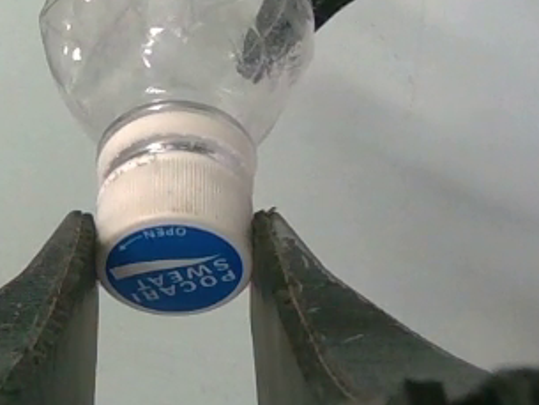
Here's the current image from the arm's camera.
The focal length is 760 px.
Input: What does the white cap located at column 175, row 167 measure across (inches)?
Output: 1.1 inches.
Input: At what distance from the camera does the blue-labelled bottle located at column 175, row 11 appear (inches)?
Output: 6.3 inches.
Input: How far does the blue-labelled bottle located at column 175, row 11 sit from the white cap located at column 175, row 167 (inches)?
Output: 1.6 inches.
